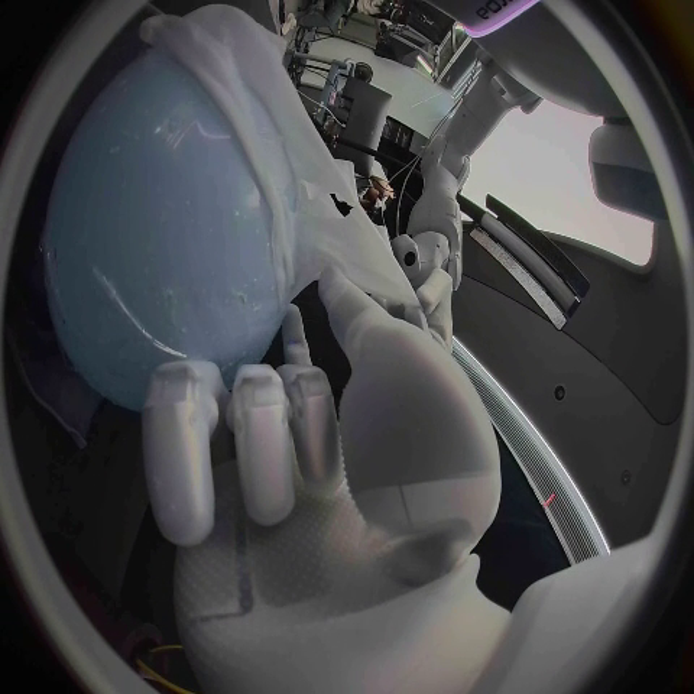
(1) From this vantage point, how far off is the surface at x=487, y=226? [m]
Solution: About 0.46 m.
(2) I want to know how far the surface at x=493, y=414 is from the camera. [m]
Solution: Estimated at 1.18 m.
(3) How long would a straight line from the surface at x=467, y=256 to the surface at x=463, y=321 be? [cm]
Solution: Estimated: 53 cm.
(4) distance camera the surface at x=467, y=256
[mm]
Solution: About 1586 mm.
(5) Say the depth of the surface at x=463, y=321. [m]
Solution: I'd estimate 1.59 m.
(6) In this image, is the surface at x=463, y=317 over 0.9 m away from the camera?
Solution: yes
